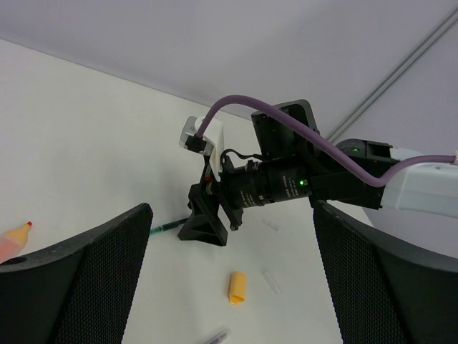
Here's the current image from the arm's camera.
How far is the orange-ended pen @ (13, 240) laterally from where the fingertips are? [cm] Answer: Left 23.8 centimetres
